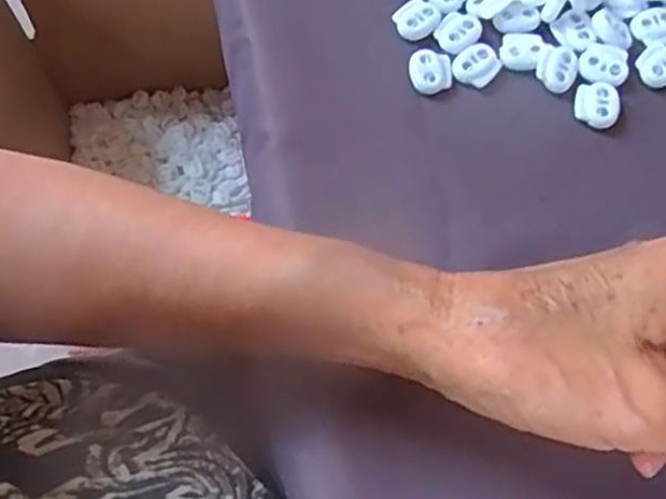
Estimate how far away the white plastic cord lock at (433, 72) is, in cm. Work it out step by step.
Opposite edges: (430, 49), (430, 96)
Real size ≈ 2.2 cm
Size in the image = 96 - 49 = 47 px
Focal length ≈ 720 px
Distance from the camera = focal length * real size / size in the image = 720 * 2.2 / 47 = 33.7 cm
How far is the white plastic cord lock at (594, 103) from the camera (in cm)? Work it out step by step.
Opposite edges: (597, 82), (597, 130)
Real size ≈ 2.2 cm
Size in the image = 130 - 82 = 48 px
Distance from the camera = focal length * real size / size in the image = 720 * 2.2 / 48 = 33.0 cm
